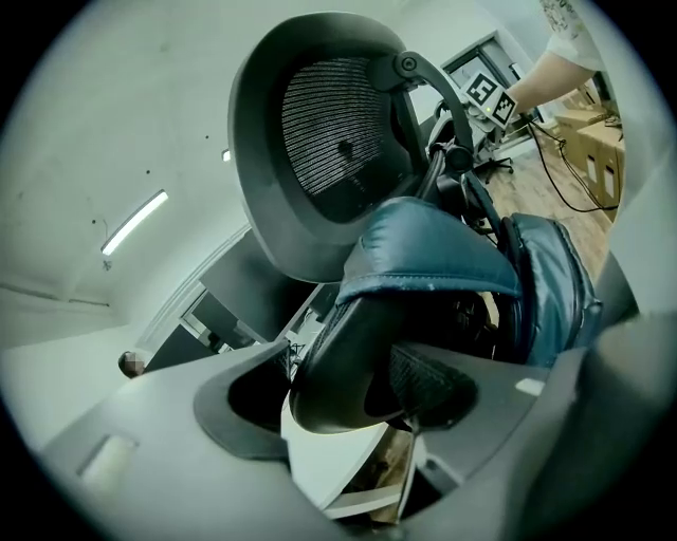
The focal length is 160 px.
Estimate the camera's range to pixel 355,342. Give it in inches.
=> 3.7 in
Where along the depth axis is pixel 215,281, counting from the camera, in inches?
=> 15.5 in
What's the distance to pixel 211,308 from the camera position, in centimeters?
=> 65.3 cm
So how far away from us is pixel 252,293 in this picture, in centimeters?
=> 43.3 cm
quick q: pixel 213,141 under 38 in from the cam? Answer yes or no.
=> No
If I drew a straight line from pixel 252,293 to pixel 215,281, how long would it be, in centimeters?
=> 11.5 cm
